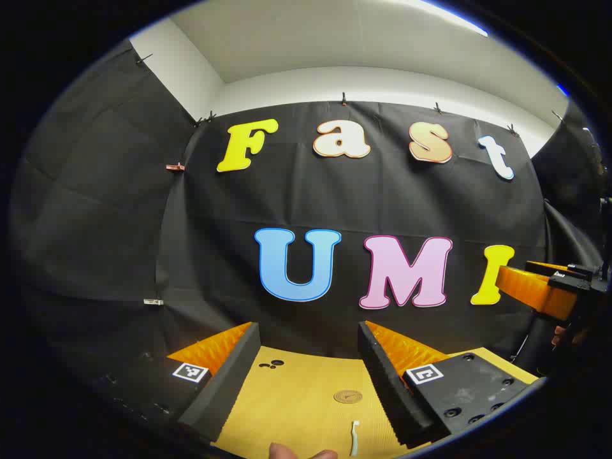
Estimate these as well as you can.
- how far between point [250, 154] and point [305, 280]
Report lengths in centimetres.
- 69 centimeters
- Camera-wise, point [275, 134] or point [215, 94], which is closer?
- point [275, 134]
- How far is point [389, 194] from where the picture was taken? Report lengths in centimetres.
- 73 centimeters
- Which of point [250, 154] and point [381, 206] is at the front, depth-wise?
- point [381, 206]
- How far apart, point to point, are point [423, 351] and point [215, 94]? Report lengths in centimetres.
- 173 centimeters
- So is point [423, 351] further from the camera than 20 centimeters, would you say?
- no
